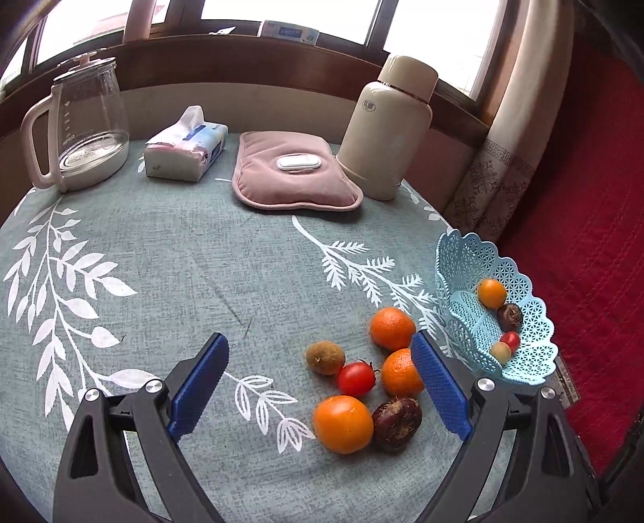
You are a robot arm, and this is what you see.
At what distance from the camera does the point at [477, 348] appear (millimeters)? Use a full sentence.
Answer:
The camera sees the point at [477, 348] at a depth of 162 millimeters.
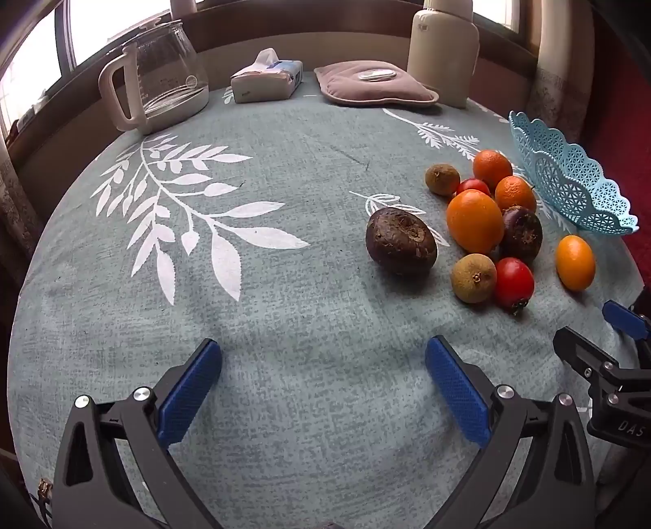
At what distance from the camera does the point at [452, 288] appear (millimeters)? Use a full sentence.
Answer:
The camera sees the point at [452, 288] at a depth of 130 millimeters.
